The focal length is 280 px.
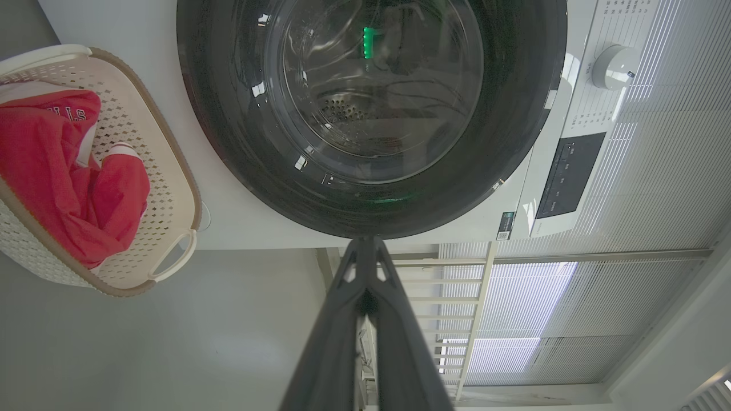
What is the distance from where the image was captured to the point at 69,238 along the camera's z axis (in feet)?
0.882

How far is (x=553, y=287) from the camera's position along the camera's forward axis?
1842 millimetres

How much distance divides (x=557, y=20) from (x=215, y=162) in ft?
1.642

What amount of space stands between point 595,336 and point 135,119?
115.60 inches

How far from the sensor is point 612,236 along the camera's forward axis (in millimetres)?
1572

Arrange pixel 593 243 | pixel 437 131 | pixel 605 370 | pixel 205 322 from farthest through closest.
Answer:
1. pixel 605 370
2. pixel 593 243
3. pixel 205 322
4. pixel 437 131

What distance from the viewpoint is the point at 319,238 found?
0.534 metres

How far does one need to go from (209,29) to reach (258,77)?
78 millimetres

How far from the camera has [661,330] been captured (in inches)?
73.88

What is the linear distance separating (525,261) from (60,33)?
2.090 metres

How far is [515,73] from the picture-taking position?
33.9cm

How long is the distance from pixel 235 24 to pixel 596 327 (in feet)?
9.152

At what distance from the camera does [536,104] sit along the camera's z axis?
348 mm

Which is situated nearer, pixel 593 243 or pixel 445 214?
pixel 445 214

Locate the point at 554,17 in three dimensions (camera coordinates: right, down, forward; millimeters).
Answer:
(205, -194, 292)

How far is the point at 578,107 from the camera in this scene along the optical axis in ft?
1.265

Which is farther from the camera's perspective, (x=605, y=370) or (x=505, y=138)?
(x=605, y=370)

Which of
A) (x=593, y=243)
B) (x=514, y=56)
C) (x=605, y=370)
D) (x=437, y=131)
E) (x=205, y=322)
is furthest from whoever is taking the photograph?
(x=605, y=370)

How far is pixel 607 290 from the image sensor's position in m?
1.814

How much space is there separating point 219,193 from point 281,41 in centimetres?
27.3

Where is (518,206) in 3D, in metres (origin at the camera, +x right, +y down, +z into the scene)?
(0.264, 0.016, 0.477)

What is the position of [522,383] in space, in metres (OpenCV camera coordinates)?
(1.457, 1.720, 2.499)
